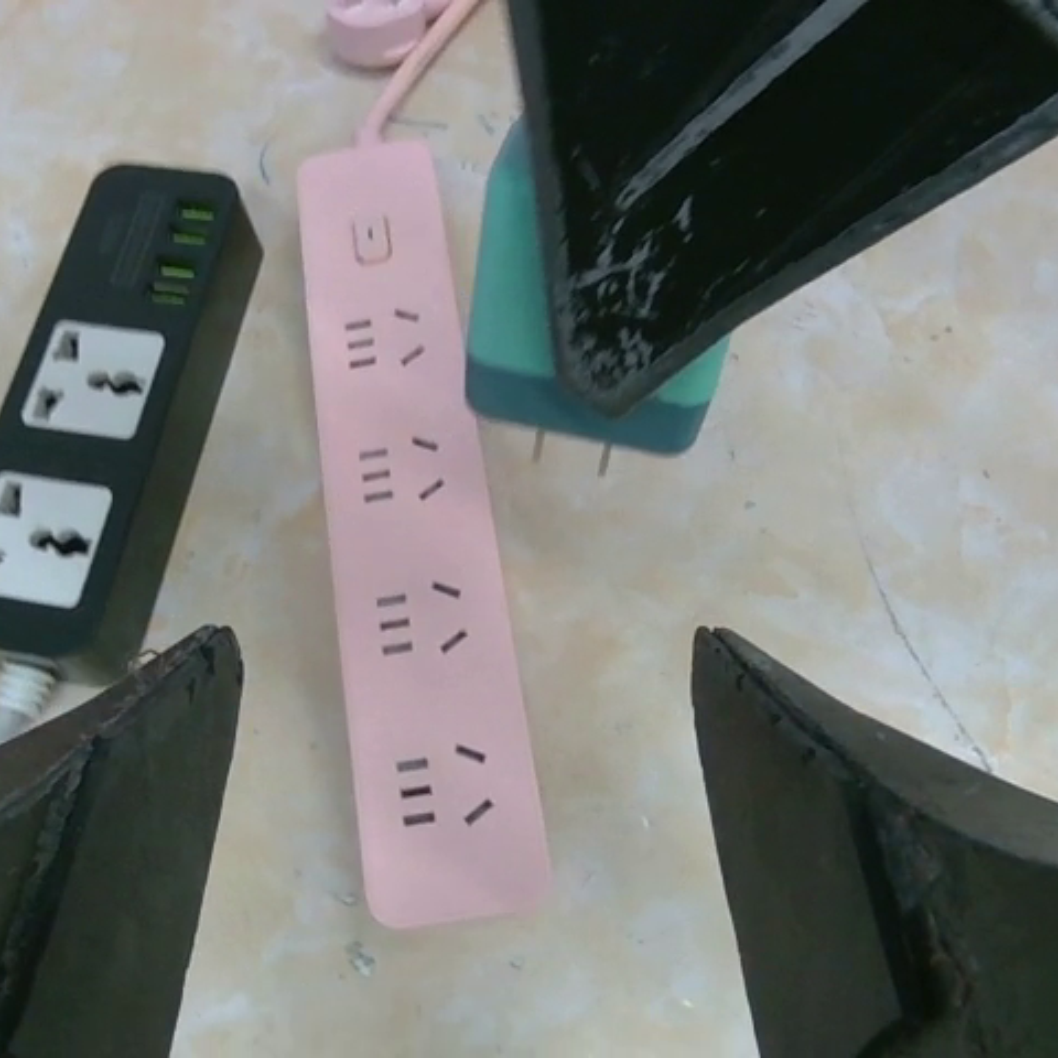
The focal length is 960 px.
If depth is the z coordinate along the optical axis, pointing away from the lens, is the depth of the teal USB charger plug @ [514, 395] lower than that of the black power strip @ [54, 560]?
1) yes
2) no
1)

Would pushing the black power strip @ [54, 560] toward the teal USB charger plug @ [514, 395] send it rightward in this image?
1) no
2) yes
2)

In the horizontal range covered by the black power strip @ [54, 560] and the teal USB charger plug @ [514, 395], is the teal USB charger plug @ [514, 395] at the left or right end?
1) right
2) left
1)

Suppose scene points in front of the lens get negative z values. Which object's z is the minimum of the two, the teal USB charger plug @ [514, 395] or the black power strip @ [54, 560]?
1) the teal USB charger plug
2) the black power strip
2)

